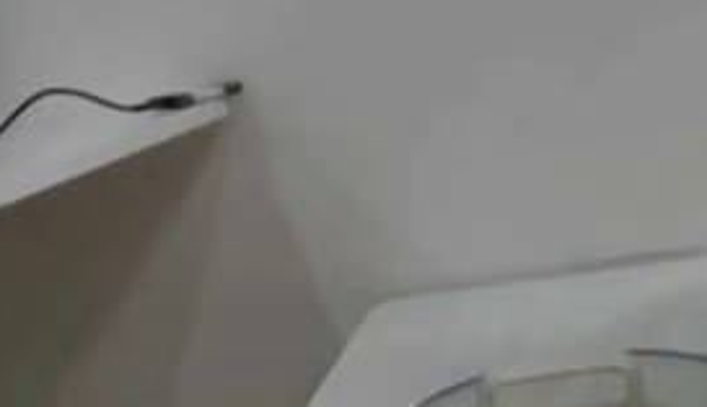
Q: Estimate the distance between the camera and point (337, 325). Report lengths in centimetres. Roughly is fine.
A: 83cm.
Q: Find the distance between point (376, 115) and the camera. Report lengths in centimetres. Roughly is fine.
A: 77cm.
Q: Need to know the nearer one: point (467, 224) or point (376, 382).
A: Point (376, 382).
Q: Looking at this photo, what's the depth of point (431, 226), in centimetres? Roughly is fine.
A: 78cm.
Q: I'd like the distance from the camera to point (133, 392). Report lengths in centimetres. Roughly is fine.
A: 91cm.
Q: Estimate the camera's range to point (128, 296). Report lengths in centimetres. Roughly is fine.
A: 88cm.
